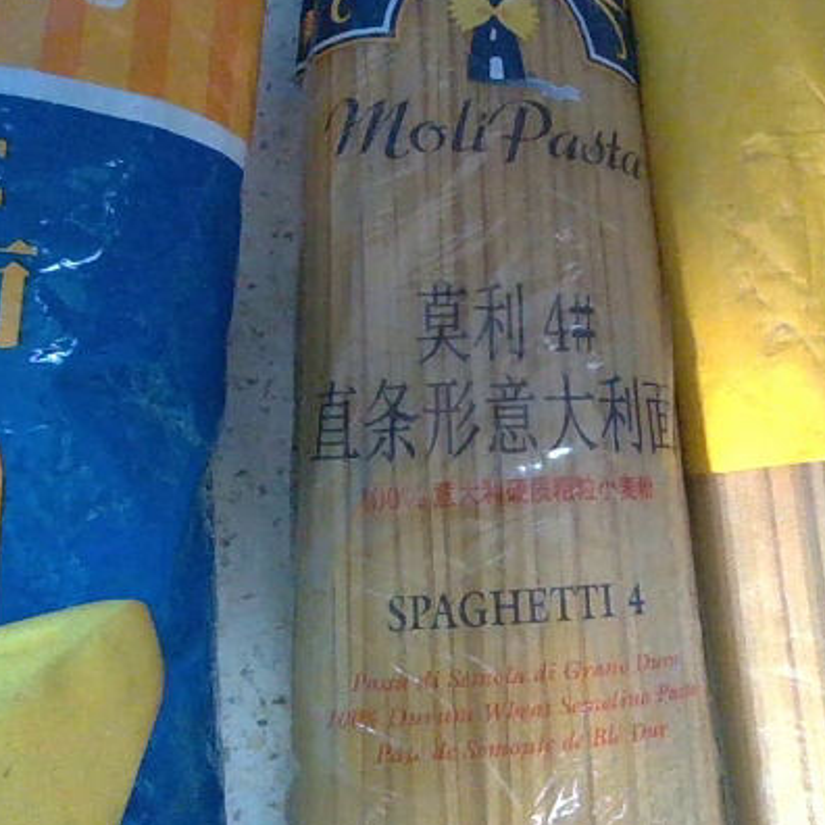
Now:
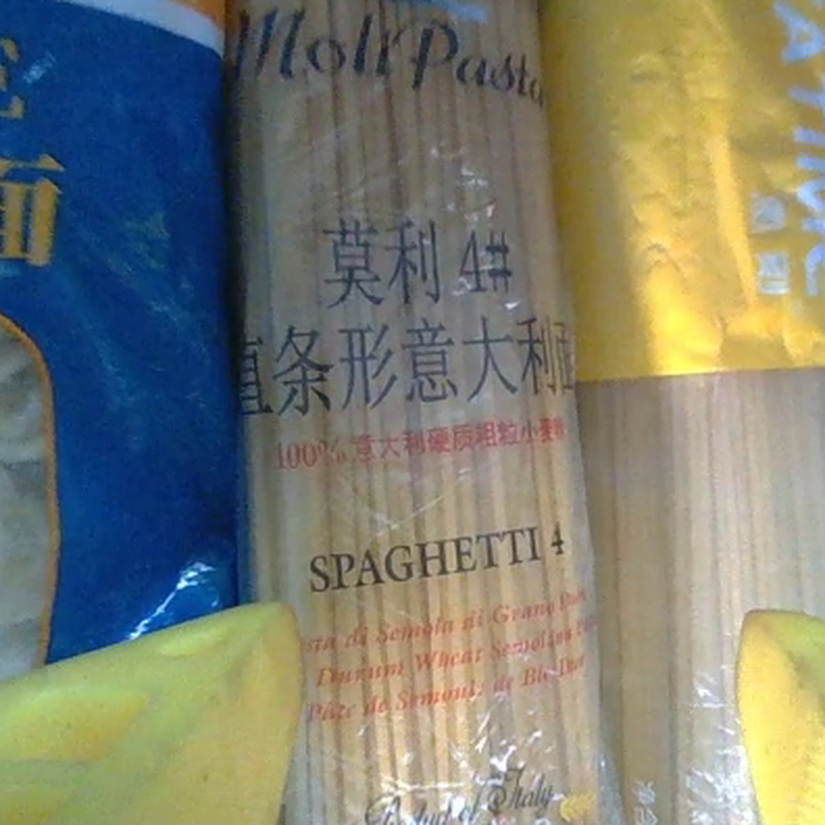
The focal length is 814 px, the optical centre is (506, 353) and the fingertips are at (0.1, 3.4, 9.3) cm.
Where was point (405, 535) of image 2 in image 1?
[479, 581]
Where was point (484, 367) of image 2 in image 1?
[564, 423]
